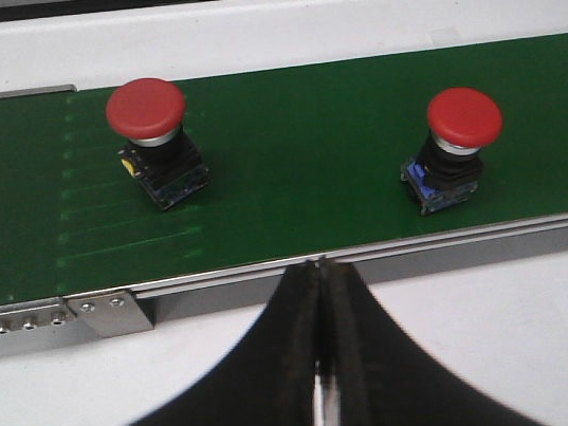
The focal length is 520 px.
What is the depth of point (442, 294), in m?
0.365
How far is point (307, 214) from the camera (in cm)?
31.5
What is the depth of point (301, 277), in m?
0.109
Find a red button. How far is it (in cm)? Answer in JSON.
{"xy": [144, 108], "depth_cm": 25.8}
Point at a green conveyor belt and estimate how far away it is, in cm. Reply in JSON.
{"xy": [305, 145], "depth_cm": 34.2}
